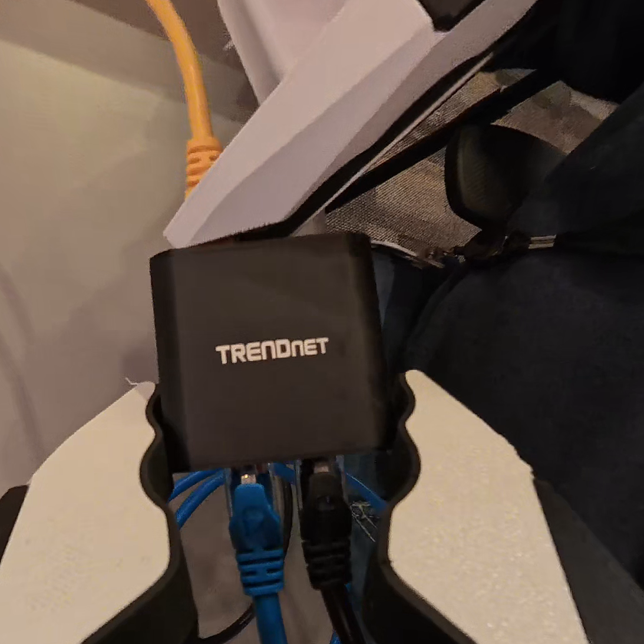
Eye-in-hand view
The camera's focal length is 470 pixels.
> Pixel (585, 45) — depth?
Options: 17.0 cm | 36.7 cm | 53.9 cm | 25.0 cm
36.7 cm
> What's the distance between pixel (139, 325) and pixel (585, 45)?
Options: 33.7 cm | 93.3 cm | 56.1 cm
33.7 cm
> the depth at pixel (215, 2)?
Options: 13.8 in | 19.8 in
13.8 in
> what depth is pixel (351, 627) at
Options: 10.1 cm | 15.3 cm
10.1 cm
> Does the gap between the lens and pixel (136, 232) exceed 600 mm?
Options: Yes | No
No
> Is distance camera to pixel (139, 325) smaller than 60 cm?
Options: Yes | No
Yes
